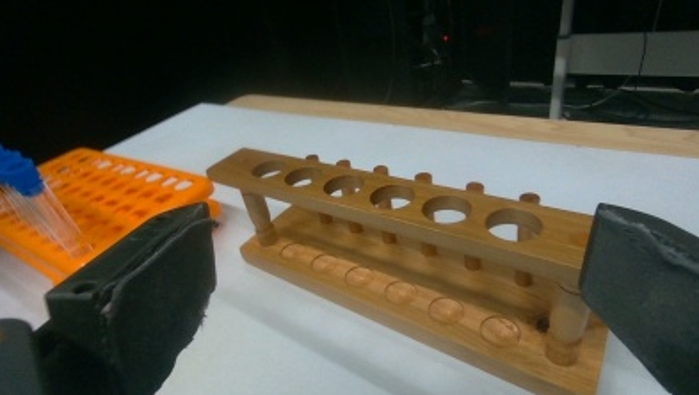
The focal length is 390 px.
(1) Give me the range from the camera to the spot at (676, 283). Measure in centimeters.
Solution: Roughly 6 centimeters.
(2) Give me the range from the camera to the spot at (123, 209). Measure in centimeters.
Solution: Roughly 32 centimeters.
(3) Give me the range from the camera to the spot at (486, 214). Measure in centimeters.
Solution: Roughly 17 centimeters.
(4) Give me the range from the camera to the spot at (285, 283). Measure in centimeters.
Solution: Roughly 28 centimeters.
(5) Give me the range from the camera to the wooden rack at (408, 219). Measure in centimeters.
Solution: Roughly 18 centimeters.
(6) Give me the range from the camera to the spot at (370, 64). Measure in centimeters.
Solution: Roughly 162 centimeters.
